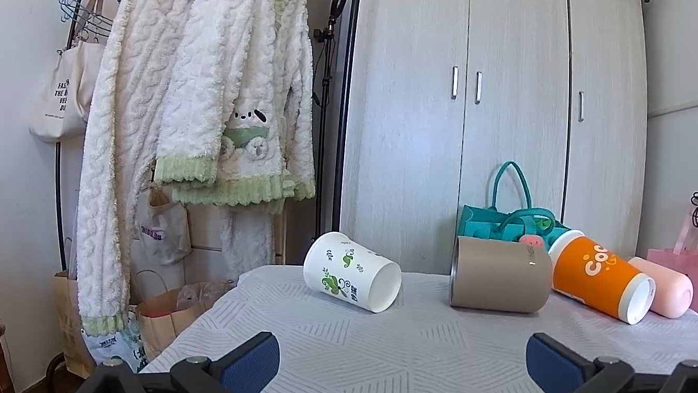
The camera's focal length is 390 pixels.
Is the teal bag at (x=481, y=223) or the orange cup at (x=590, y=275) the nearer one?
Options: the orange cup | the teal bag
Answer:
the orange cup
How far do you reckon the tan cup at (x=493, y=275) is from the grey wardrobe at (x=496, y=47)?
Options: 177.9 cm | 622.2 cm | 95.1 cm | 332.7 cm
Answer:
95.1 cm
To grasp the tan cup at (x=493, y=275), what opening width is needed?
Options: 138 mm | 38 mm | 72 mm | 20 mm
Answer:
72 mm
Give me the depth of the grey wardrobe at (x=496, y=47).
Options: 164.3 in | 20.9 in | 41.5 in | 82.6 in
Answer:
41.5 in
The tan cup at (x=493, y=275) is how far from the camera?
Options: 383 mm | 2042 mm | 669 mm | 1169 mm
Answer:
383 mm
